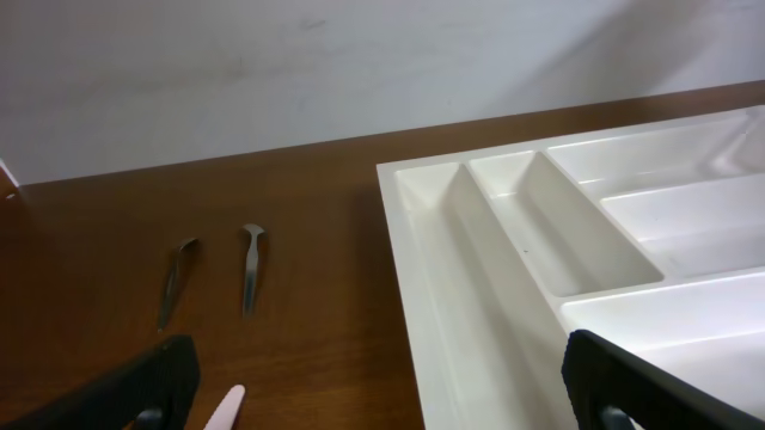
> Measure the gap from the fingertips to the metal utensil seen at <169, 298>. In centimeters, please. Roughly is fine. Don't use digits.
Thirty-three centimetres
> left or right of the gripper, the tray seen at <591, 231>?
Right
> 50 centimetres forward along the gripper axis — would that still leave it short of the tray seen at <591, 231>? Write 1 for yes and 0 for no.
0
